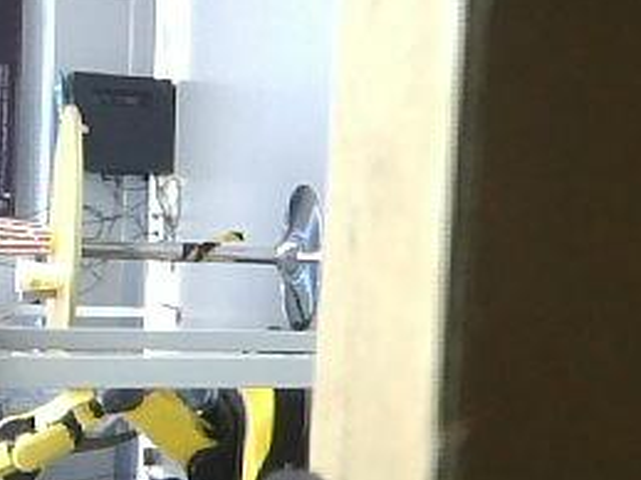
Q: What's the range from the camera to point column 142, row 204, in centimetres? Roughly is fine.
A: 579 centimetres
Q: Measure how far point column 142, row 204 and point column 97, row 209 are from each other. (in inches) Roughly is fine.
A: 8 inches
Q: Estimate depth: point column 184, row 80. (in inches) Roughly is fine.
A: 222 inches
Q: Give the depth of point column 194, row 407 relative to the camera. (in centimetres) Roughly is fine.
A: 358 centimetres
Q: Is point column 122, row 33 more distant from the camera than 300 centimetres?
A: yep
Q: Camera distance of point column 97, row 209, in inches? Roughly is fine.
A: 227 inches
